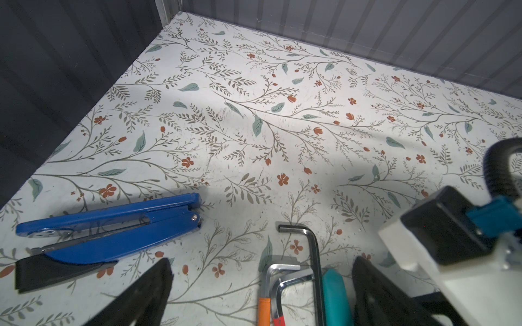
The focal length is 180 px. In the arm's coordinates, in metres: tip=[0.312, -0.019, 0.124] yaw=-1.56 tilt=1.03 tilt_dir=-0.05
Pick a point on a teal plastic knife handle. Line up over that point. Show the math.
Teal plastic knife handle: pixel (336, 298)
Where the gripper would land: (247, 278)
Error right in the image ≈ 0.088 m
Error up in the image ≈ -0.017 m
Image right, in the arm's axes = (cos(yaw), sin(yaw)) = (cos(-1.56), sin(-1.56)) = (0.011, -1.000)
Image up, in the arm's axes = (-sin(yaw), cos(yaw)) = (1.000, 0.011)
Move = error right × image right + error up × image up = 0.088 × (0.011, -1.000) + (-0.017) × (1.000, 0.011) = (-0.016, -0.088) m
Target = tip + move = (0.312, -0.019) + (-0.016, -0.088) = (0.296, -0.107) m
Distance to move = √((-0.016)² + (-0.088)²) = 0.089 m
Already lined up (within 0.02 m)? 0.089 ≥ 0.02, so no
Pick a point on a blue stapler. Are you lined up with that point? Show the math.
Blue stapler: pixel (142, 224)
Where the gripper would land: (247, 278)
Error right in the image ≈ -0.109 m
Error up in the image ≈ 0.043 m
Image right, in the arm's axes = (cos(yaw), sin(yaw)) = (cos(-1.56), sin(-1.56)) = (0.011, -1.000)
Image up, in the arm's axes = (-sin(yaw), cos(yaw)) = (1.000, 0.011)
Move = error right × image right + error up × image up = -0.109 × (0.011, -1.000) + 0.043 × (1.000, 0.011) = (0.042, 0.109) m
Target = tip + move = (0.312, -0.019) + (0.042, 0.109) = (0.354, 0.090) m
Distance to move = √(0.042² + 0.109²) = 0.117 m
Lined up (within 0.02 m)? 0.117 ≥ 0.02, so no
